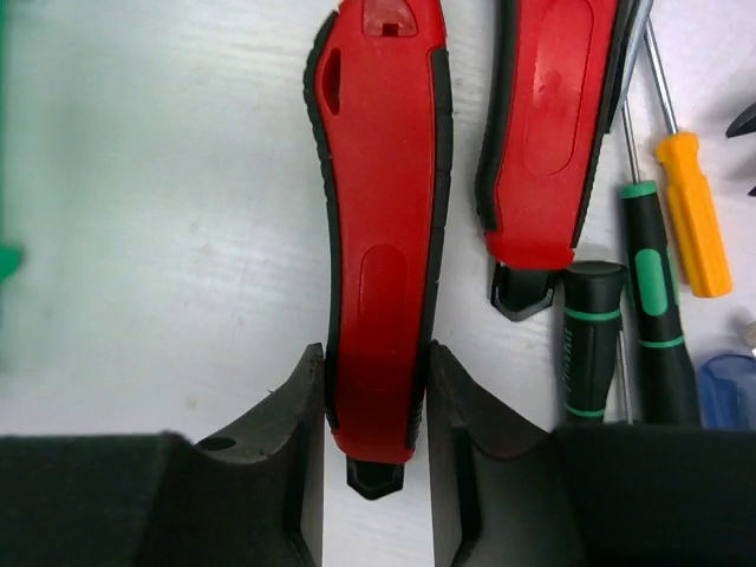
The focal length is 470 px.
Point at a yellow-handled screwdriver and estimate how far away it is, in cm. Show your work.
Position in the image: (689, 194)
Endpoints: (647, 23), (713, 296)
Size in the image = √((713 - 647)² + (296 - 23)²) = 281 px
Real size ≈ 8.2 cm
Distance from the camera = focal length × real size / size in the image = 470 × 8.2 / 281 = 13.7 cm
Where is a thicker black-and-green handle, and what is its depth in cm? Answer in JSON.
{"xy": [594, 284], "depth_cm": 13.7}
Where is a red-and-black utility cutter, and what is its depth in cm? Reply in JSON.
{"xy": [376, 76], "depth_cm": 11.5}
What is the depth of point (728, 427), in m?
0.155
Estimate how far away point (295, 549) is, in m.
0.086
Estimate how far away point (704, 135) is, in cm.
13.7
